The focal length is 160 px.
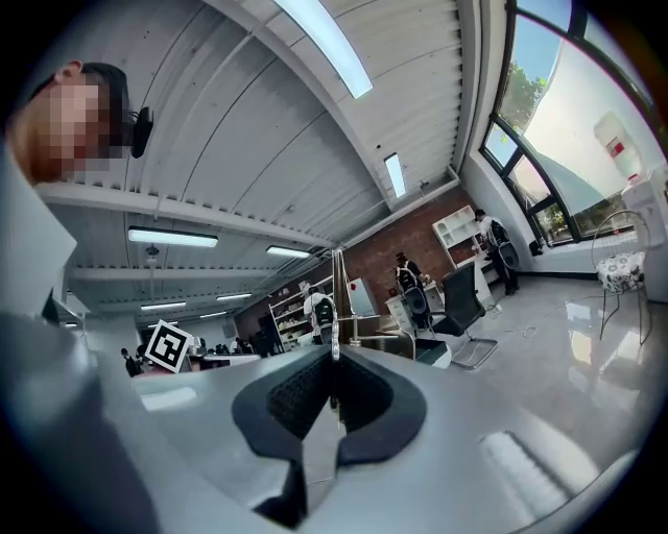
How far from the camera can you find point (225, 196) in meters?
1.63

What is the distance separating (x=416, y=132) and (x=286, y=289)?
190.36 inches

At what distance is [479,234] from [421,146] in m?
2.26

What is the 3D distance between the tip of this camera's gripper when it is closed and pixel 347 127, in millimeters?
1863

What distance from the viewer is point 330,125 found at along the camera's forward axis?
1.34 meters

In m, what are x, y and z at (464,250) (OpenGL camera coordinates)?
(2.876, 0.346, -2.929)

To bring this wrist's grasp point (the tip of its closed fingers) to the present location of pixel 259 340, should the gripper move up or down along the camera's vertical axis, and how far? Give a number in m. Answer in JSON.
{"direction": "down", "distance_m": 1.431}

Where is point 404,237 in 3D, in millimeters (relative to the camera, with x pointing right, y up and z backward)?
(1678, 713, -3647)

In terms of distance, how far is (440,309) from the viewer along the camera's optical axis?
9.734ft

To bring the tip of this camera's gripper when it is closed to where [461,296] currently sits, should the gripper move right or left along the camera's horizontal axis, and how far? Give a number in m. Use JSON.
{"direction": "right", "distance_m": 1.182}

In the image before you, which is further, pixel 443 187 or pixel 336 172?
pixel 443 187

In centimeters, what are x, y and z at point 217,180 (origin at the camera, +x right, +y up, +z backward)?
(-131.8, 95.3, -138.3)

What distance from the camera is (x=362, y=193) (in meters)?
2.80

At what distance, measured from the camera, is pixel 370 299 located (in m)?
3.54

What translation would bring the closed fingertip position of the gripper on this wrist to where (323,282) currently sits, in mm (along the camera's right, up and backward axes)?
(-326, -355, -3911)

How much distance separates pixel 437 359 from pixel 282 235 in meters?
2.78

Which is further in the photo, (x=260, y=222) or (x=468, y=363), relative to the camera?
(x=260, y=222)

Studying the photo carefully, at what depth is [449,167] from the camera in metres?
2.75

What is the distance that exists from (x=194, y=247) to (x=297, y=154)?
7.373 ft

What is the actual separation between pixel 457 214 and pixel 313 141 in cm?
324.7

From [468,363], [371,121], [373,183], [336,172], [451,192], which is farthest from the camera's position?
[451,192]

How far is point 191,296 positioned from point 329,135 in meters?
5.18

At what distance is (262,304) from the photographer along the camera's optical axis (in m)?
4.94

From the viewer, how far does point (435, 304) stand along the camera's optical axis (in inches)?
120.90

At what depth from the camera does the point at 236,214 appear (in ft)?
6.53

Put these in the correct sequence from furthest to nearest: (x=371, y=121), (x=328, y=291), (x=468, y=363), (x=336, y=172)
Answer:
1. (x=328, y=291)
2. (x=336, y=172)
3. (x=371, y=121)
4. (x=468, y=363)
